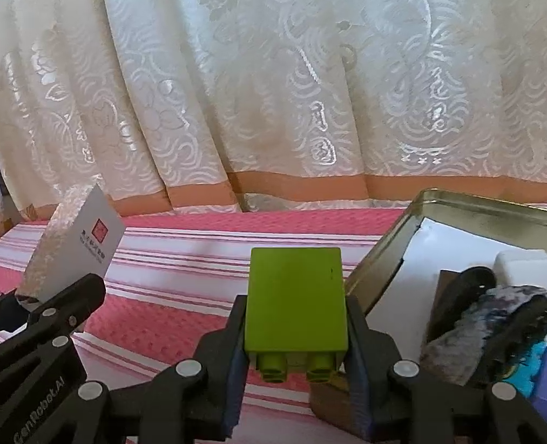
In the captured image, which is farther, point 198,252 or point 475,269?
point 198,252

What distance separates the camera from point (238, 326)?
99mm

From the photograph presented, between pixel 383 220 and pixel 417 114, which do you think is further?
pixel 383 220

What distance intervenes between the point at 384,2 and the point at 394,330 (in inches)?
11.10

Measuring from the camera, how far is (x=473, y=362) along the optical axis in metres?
0.102

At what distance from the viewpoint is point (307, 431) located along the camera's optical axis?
0.496 ft

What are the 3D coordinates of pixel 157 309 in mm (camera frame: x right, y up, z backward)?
(-98, -73, -262)

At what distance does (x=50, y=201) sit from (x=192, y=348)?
17.10 inches

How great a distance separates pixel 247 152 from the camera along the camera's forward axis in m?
0.378

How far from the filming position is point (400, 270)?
9.53 inches

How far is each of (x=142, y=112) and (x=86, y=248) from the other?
0.232 meters

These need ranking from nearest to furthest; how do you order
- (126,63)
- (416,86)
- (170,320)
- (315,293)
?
(315,293) < (170,320) < (416,86) < (126,63)

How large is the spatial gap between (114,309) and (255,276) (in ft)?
0.710

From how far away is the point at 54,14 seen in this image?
29.0 cm

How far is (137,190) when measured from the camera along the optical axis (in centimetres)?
41.4

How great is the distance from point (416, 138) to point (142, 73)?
11.66 inches

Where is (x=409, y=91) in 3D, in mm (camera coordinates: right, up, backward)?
(131, 127, -286)

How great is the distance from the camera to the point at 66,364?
0.091 m

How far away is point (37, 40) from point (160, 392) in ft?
1.639

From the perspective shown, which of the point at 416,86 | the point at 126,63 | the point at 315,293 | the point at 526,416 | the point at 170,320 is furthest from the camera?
the point at 126,63

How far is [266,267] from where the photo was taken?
0.367 feet

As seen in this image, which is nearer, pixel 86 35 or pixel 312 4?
pixel 312 4

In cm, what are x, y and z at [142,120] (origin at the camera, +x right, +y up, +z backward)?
(-15.1, 11.6, -34.8)
